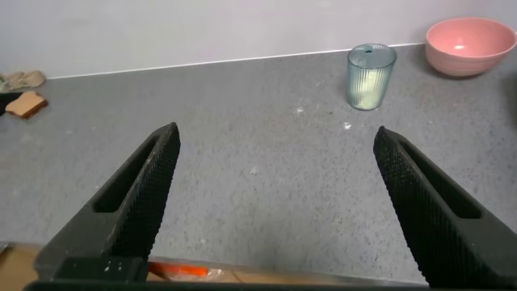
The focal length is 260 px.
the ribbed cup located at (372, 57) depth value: 20.3 in
